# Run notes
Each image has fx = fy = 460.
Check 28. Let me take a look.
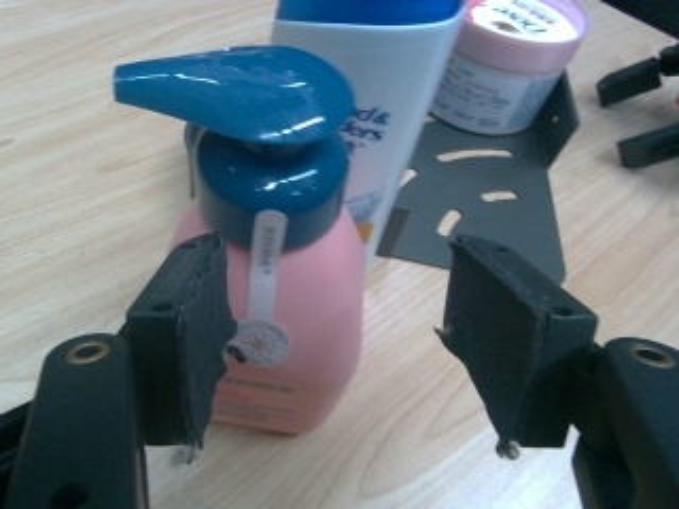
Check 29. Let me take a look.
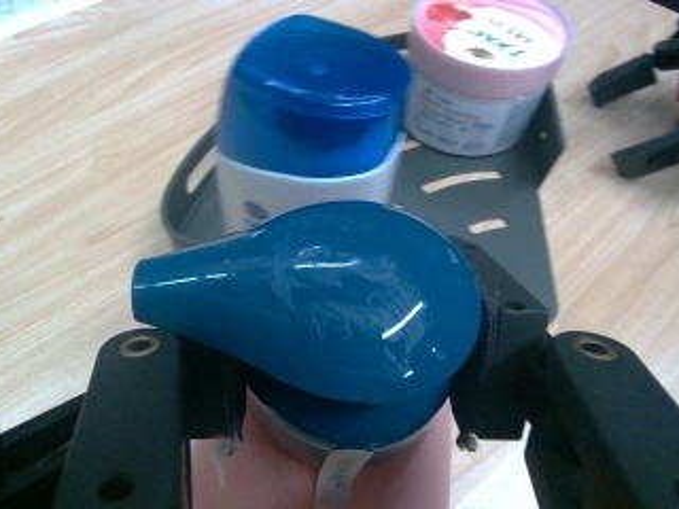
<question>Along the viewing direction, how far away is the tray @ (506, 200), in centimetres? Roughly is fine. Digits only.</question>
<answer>31</answer>
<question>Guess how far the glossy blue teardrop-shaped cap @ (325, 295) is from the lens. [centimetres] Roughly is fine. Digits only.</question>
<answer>7</answer>
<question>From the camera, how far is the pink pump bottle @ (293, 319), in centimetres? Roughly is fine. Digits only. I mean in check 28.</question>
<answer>12</answer>
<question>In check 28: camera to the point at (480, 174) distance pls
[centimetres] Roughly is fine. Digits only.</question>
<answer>31</answer>
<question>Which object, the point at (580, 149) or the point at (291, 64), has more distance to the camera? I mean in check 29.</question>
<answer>point at (580, 149)</answer>
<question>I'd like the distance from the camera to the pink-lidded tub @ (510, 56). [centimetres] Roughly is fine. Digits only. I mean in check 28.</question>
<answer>29</answer>
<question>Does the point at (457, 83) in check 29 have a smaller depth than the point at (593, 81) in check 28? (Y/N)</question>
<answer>Y</answer>
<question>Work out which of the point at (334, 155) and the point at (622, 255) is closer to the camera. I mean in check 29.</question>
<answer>point at (334, 155)</answer>
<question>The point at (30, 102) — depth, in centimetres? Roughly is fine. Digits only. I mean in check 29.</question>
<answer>33</answer>
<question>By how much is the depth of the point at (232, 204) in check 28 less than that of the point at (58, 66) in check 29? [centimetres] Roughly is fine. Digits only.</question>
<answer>27</answer>
